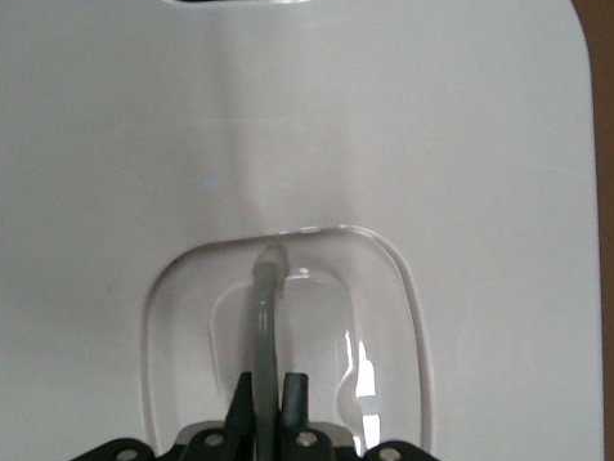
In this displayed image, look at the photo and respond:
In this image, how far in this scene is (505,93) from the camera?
166mm

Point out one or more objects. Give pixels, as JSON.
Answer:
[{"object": "clear handle", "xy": [263, 304]}]

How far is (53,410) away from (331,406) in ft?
0.281

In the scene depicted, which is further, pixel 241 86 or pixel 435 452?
pixel 435 452

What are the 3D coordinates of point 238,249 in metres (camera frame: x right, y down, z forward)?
(-0.021, 0.006, 0.156)

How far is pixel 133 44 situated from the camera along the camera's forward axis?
146mm

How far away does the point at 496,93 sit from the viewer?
16.6 centimetres

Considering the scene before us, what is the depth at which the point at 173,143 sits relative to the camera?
0.492 feet

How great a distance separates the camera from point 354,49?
15.6 centimetres

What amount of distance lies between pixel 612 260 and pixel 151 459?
0.342 m

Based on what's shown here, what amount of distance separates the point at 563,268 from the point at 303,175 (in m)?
0.099

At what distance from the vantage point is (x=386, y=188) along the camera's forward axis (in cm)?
16.2

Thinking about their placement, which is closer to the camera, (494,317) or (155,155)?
(155,155)

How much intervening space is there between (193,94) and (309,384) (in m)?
0.098

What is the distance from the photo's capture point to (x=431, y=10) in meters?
0.159

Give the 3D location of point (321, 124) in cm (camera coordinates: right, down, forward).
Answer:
(0.4, -3.3, 15.6)

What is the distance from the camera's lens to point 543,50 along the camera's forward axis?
0.549 feet

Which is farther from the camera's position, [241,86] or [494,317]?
[494,317]
